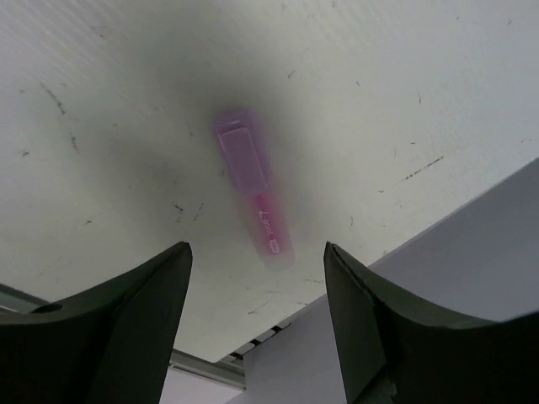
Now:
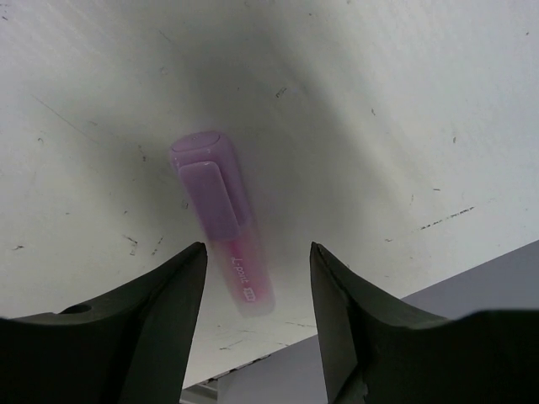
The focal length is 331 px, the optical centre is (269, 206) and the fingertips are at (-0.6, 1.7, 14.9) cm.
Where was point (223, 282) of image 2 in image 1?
[249, 239]
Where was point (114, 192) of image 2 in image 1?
[167, 165]
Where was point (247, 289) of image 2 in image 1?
[272, 241]
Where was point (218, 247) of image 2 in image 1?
[249, 202]
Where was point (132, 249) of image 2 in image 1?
[178, 216]
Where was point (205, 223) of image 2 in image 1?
[238, 180]
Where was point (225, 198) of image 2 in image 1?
[254, 156]
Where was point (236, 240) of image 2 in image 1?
[263, 194]
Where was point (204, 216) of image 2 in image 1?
[238, 174]
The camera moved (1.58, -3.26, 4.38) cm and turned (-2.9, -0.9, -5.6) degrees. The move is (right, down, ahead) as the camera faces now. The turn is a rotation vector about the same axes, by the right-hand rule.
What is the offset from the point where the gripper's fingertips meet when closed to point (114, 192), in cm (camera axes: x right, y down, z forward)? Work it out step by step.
Match in image 1: (167, 165)
Lens distortion: small
With the camera's turn undone = (167, 165) rotated by (2.9, 0.9, 5.6) degrees = (177, 139)
Parallax in x = 177 − 114 = 63 px
Pixels from centre = 177 − 269 = -92 px
Depth = (focal length × move right − pixels from centre × move ahead) ÷ parallax = (331 × 1.58 − (-92) × 4.38) ÷ 63 = (522.98 − (-402.96)) ÷ 63 = 925.94 ÷ 63 = 14.7 cm
Right of the camera = (x − centre x) × depth ÷ focal length = (114 − 269) × 14.7 ÷ 331 = -6.9 cm
Down from the camera = (y − centre y) × depth ÷ focal length = (192 − 206) × 14.7 ÷ 331 = -0.6 cm
From the fingertips = (right, down, depth) − fingertips = (-6.9, -0.6, 14.7) − (-0.6, 1.7, 14.9) = (-6.3, -2.3, -0.2) cm
Between the fingers? no
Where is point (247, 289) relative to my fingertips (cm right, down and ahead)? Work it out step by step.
Match in image 1: (272, 241)
Lens distortion: small
With the camera's turn undone = (272, 241) rotated by (2.9, 0.9, 5.6) degrees = (275, 225)
Parallax in y = 225 − 289 = -64 px
Pixels from centre = 225 − 206 = 19 px
Depth = (focal length × move down − pixels from centre × move ahead) ÷ parallax = (331 × (-3.26) − 19 × 4.38) ÷ (-64) = (-1079.06 − 83.22) ÷ (-64) = -1162.28 ÷ (-64) = 18.2 cm
Right of the camera = (x − centre x) × depth ÷ focal length = (247 − 269) × 18.2 ÷ 331 = -1.2 cm
Down from the camera = (y − centre y) × depth ÷ focal length = (289 − 206) × 18.2 ÷ 331 = 4.6 cm
From the fingertips = (right, down, depth) − fingertips = (-1.2, 4.6, 18.2) − (-0.6, 1.7, 14.9) = (-0.6, 2.9, 3.3) cm
Between the fingers? no
